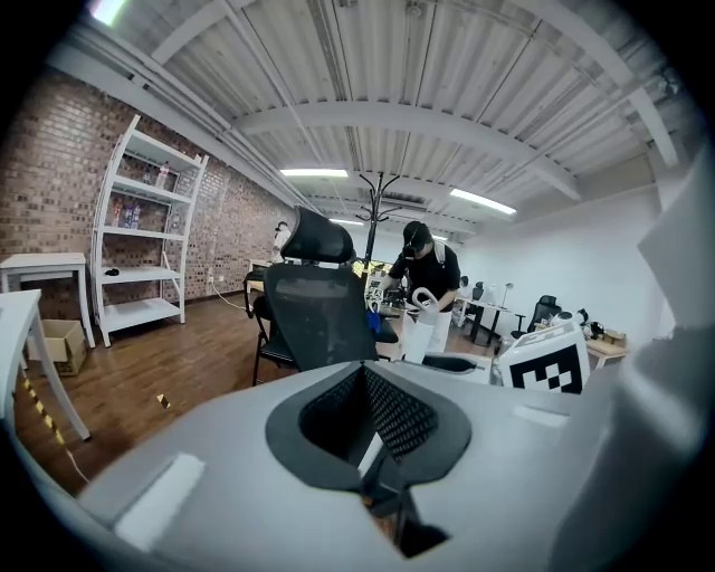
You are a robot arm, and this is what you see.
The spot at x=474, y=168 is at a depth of 83.2 in.
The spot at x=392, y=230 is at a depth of 184.1 in.
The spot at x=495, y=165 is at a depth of 73.1 in.
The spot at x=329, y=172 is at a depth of 89.5 in.
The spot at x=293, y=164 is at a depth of 118.7 in.
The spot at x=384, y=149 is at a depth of 89.6 in.
